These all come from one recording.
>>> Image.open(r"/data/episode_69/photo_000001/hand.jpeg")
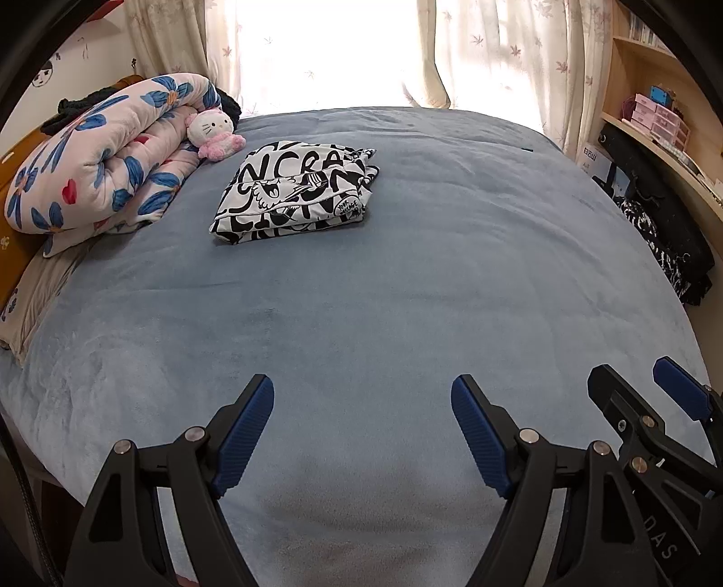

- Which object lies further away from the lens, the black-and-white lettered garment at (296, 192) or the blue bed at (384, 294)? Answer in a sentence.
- The black-and-white lettered garment sits farther back.
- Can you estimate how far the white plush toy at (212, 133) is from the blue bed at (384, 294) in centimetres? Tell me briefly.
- Just about 79.5 centimeters.
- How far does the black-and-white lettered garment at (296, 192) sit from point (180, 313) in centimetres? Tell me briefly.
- About 28.6 centimeters.
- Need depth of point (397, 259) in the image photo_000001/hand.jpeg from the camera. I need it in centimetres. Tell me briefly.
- Estimated at 41.6 centimeters.
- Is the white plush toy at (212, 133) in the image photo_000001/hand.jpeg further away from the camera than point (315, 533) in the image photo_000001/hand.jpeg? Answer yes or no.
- yes
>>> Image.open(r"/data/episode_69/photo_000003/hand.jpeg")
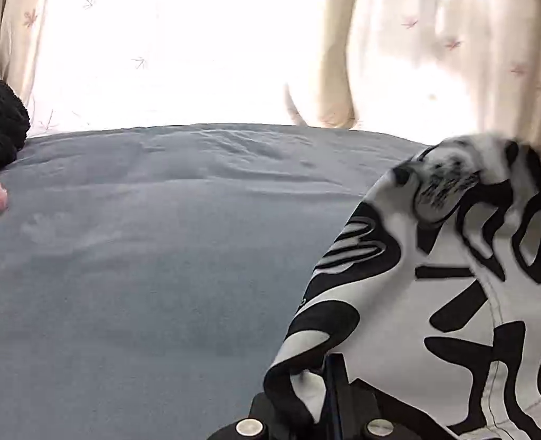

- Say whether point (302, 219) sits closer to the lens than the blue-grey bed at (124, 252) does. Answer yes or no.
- no
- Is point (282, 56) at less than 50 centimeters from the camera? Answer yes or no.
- no
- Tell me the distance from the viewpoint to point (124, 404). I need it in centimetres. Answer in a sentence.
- It's 20.4 centimeters away.
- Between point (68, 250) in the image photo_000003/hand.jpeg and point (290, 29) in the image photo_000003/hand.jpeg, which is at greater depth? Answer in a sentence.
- Point (290, 29) in the image photo_000003/hand.jpeg lies farther out.
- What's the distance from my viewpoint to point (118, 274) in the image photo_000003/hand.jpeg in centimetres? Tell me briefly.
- Looks like 32.4 centimeters.
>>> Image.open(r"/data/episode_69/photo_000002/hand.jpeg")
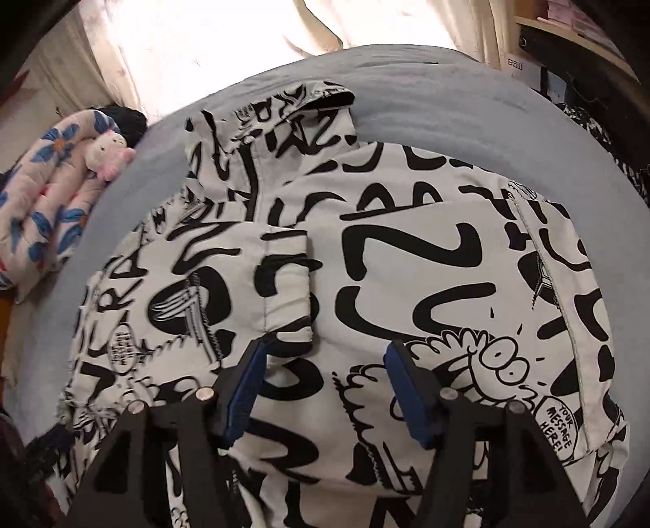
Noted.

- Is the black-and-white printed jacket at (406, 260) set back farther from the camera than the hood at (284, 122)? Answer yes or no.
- no
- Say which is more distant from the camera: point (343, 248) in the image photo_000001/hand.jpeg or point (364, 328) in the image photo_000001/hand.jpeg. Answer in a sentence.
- That would be point (343, 248) in the image photo_000001/hand.jpeg.
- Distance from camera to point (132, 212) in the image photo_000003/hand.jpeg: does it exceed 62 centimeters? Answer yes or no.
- no
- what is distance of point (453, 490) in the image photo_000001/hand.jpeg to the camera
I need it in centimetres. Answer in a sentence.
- The depth is 22.5 centimeters.
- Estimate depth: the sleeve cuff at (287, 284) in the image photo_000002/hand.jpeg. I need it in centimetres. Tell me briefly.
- Roughly 16.8 centimeters from the viewpoint.
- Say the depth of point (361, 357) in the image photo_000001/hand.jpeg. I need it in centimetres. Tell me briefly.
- Approximately 32.2 centimeters.
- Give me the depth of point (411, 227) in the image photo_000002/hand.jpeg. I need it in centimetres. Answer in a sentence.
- The depth is 18.9 centimeters.
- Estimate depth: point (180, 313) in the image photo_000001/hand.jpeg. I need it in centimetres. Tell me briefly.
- Somewhere near 35.4 centimeters.
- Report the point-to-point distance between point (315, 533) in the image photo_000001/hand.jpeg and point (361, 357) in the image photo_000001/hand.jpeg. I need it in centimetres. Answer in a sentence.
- They're about 20.4 centimeters apart.
